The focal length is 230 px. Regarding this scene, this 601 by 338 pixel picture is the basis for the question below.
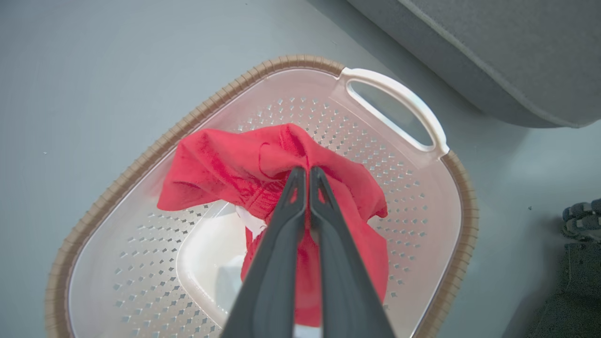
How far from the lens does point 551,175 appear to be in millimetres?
377

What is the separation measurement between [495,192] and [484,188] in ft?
0.067

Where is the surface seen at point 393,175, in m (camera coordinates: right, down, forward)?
(0.108, 0.016, 0.268)

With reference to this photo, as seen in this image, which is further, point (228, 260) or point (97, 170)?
point (97, 170)

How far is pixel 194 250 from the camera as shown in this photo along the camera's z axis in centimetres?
26.3

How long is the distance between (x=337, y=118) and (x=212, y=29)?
0.290 metres

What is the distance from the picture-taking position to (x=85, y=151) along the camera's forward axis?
0.322 m

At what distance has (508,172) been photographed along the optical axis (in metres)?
0.372

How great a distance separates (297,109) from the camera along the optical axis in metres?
0.254

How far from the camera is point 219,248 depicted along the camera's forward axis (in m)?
0.277

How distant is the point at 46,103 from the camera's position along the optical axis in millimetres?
333

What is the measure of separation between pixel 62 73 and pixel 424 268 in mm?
567

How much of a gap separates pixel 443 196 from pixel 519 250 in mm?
260

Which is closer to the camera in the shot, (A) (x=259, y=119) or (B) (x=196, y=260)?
(A) (x=259, y=119)

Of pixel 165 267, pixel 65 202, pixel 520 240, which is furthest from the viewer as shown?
pixel 520 240

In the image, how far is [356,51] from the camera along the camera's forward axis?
1.320 ft

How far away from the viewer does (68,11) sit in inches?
14.73

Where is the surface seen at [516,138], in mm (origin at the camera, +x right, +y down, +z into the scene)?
(378, -41, 389)

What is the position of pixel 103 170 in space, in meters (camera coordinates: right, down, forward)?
(-0.281, 0.011, 0.319)

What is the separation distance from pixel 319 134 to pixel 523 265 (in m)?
0.377

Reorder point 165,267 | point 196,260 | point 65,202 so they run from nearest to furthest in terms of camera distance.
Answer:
point 165,267 < point 196,260 < point 65,202

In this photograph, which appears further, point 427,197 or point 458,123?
point 458,123

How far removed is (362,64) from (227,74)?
0.227 m
